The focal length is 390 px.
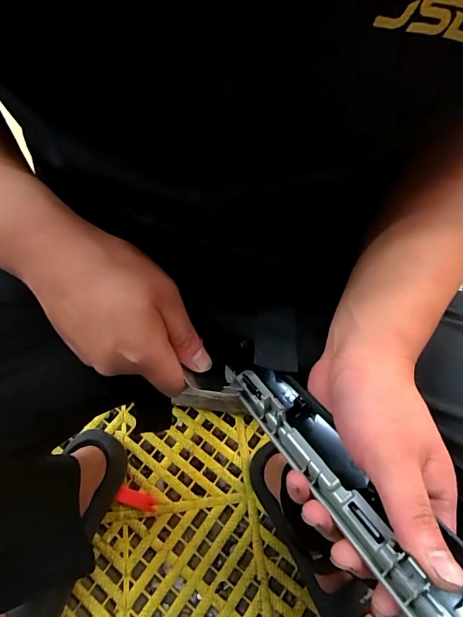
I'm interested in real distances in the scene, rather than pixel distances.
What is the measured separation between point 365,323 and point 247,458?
0.473m

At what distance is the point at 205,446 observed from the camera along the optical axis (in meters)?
0.679

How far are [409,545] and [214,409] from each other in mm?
521

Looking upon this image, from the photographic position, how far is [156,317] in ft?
0.822

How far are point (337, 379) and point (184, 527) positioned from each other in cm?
50.0

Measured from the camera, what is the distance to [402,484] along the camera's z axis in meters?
0.200

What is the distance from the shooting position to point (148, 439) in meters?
0.674

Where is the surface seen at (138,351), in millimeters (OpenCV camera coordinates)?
(-58, 27, 245)

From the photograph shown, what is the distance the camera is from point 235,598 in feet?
1.893

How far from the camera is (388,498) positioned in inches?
7.95

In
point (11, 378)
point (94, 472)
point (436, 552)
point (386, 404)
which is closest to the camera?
point (436, 552)

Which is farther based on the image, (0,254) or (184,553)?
(184,553)

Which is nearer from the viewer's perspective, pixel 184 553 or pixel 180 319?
pixel 180 319

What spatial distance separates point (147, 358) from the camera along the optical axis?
0.815ft

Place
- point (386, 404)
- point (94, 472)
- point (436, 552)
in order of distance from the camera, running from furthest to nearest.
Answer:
point (94, 472) → point (386, 404) → point (436, 552)

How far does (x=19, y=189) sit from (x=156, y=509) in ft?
1.811

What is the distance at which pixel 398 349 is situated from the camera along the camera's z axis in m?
0.246

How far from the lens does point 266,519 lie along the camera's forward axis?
63.3cm

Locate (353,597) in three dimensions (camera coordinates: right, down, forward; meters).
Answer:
(0.162, 0.384, 0.523)

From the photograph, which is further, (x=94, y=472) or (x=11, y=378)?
(x=94, y=472)

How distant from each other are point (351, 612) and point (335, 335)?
0.476 meters

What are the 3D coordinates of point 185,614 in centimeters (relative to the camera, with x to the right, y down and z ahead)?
(-6.6, 44.4, 57.1)

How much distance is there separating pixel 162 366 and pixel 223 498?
460 mm
